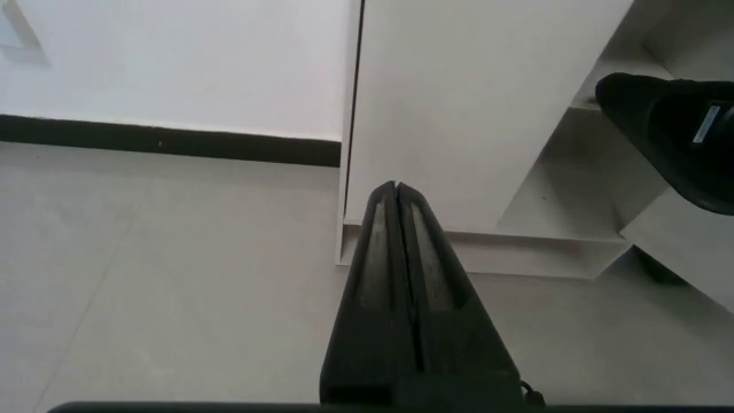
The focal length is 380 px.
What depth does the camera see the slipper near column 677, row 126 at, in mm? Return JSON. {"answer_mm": 360}
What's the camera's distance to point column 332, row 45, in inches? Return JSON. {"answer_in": 26.7}
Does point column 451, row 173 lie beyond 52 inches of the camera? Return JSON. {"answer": false}
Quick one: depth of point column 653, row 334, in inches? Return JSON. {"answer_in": 28.7}
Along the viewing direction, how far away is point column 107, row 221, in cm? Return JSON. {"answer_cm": 73.5}
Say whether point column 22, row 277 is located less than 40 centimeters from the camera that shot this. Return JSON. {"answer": false}
